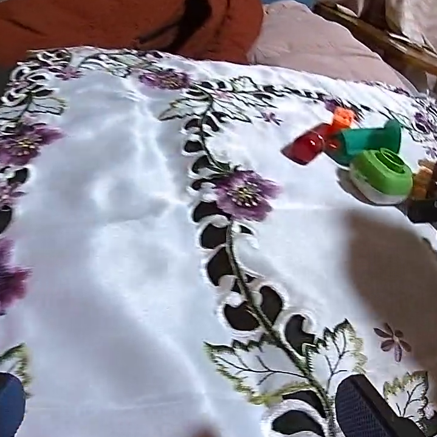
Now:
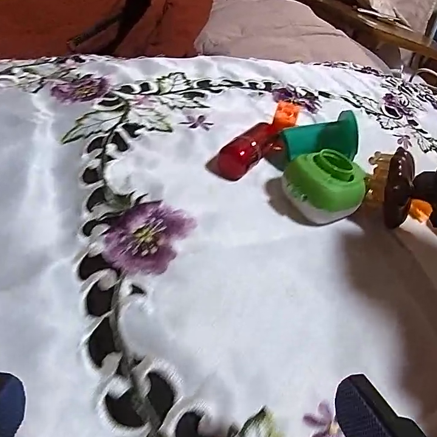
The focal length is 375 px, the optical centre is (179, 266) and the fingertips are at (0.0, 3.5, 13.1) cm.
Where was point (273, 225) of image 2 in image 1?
[342, 198]
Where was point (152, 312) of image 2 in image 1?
[259, 247]
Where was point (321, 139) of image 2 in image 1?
[372, 141]
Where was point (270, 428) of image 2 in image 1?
[352, 333]
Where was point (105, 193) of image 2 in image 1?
[209, 160]
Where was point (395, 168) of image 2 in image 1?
out of view
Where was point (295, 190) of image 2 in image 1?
[359, 174]
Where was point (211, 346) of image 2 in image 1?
[305, 274]
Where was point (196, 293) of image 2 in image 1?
[289, 237]
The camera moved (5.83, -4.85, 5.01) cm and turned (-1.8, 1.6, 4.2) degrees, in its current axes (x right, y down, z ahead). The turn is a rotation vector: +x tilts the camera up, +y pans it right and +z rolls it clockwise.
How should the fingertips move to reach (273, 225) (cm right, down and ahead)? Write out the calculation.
Same point in image 1: (342, 198)
Lens distortion: too large to triangulate
Estimated depth ≈ 24.9 cm
Right of the camera ≈ 6.5 cm
Down from the camera ≈ -2.8 cm
Offset = (right, down, depth) - fingertips = (6.5, -2.8, 24.9) - (0.0, 3.5, 13.1) = (6.5, -6.3, 11.8) cm
Between the fingers? no
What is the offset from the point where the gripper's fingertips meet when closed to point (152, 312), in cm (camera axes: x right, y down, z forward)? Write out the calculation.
Same point in image 1: (259, 247)
Lens distortion: small
Corrected for the turn = (259, 247) rotated by (1.8, -1.6, -4.2) degrees = (246, 230)
Disparity in x = 246 - 152 = 94 px
Pixels from centre = 246 - 179 = 67 px
Depth = (focal length × move right - pixels from centre × move ahead) / disparity = (375 × 5.83 - 67 × 5.01) / 94 = (2186.25 - 335.67) / 94 = 1850.58 / 94 = 19.7 cm
Right of the camera = (x - centre x) × depth / focal length = (152 - 179) × 19.7 / 375 = -1.4 cm
Down from the camera = (y - centre y) × depth / focal length = (312 - 266) × 19.7 / 375 = 2.4 cm
Offset = (right, down, depth) - fingertips = (-1.4, 2.4, 19.7) - (0.0, 3.5, 13.1) = (-1.4, -1.1, 6.6) cm
Between the fingers? no
